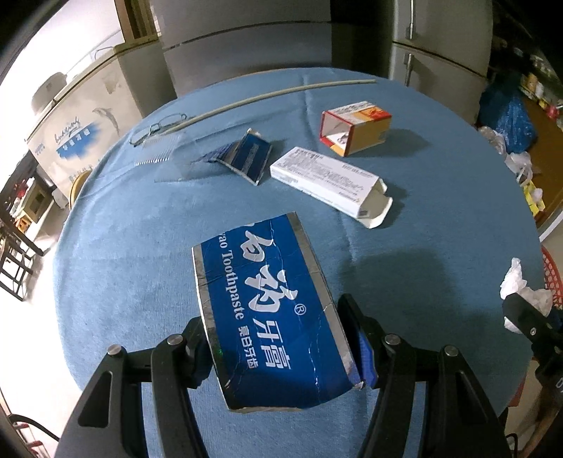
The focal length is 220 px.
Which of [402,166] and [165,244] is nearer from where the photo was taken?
[165,244]

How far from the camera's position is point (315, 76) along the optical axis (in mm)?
427

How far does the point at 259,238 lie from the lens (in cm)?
10.0

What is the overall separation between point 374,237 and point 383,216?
2.3 centimetres

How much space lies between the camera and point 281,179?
8.45 inches

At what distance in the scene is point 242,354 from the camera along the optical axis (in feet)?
0.244

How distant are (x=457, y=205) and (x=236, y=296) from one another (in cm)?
24.6

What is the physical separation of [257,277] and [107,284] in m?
0.197

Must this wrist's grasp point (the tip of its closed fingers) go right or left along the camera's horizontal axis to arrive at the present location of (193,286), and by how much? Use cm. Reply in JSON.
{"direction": "left", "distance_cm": 7.2}

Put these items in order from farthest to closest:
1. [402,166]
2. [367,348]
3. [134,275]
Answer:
[402,166] > [134,275] > [367,348]

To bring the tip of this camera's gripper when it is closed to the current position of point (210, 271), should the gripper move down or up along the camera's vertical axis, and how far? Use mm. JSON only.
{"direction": "up", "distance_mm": 22}

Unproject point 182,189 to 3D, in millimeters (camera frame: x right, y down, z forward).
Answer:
(-116, -61, 231)

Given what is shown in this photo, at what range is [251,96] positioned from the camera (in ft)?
1.220

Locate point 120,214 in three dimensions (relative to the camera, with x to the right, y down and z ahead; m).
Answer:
(-0.212, -0.036, 0.226)

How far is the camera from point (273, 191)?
0.212 metres

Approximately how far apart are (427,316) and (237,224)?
18.1 cm

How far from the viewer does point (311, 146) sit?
24.9 centimetres

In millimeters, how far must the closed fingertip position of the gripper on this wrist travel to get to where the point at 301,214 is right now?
88

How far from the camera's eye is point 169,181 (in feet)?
0.800

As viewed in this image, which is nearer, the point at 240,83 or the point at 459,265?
the point at 459,265

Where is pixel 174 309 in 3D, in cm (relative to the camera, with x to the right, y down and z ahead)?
(-8.7, 5.6, 15.6)

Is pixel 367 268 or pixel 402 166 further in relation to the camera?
pixel 402 166

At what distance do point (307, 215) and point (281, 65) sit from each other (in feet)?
2.156

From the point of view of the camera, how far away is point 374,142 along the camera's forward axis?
0.237 meters

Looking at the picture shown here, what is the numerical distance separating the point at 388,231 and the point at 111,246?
29.9 cm

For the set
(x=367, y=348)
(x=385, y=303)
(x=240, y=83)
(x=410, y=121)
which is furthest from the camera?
(x=240, y=83)

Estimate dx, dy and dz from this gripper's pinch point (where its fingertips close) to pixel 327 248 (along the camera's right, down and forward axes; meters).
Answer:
(0.037, -0.029, 0.042)
